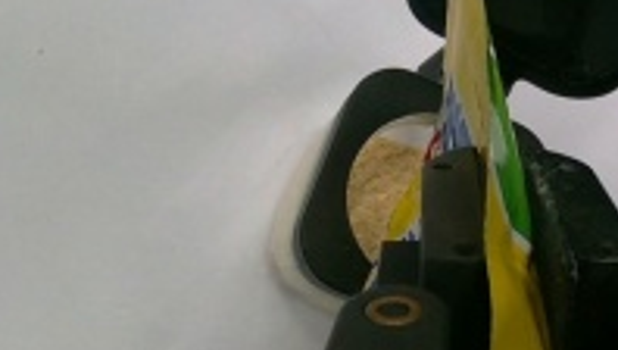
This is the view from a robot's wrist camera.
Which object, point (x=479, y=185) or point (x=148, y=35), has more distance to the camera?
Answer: Point (x=148, y=35).
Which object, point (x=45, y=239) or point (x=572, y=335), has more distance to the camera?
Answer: Point (x=45, y=239).
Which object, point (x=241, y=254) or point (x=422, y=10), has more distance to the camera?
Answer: Point (x=241, y=254).
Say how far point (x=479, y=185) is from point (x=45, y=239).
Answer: Roughly 207 millimeters.
